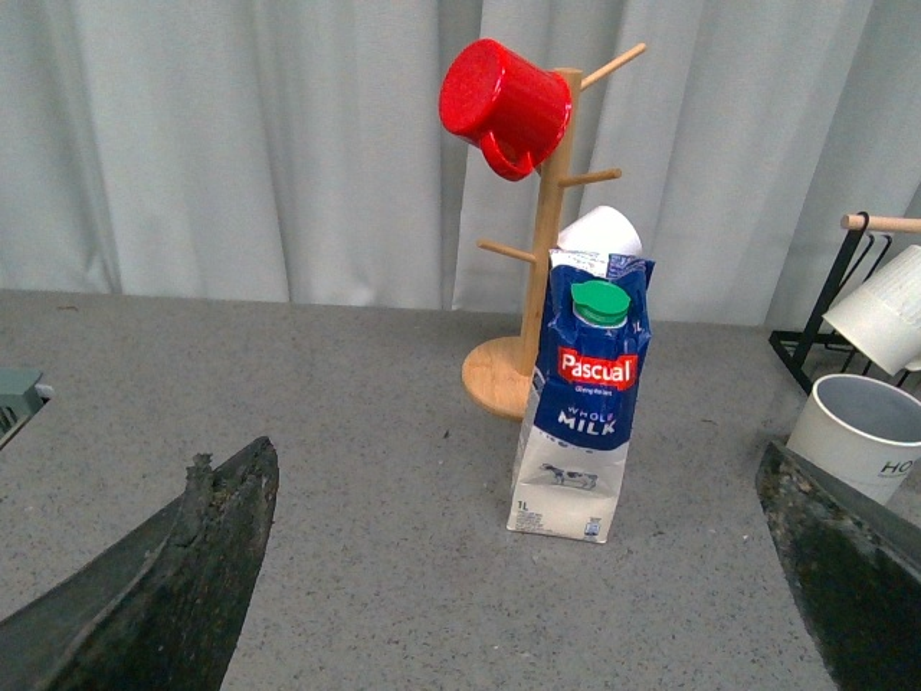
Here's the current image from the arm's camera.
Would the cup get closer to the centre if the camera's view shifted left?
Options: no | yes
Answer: no
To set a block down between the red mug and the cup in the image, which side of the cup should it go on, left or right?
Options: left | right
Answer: left
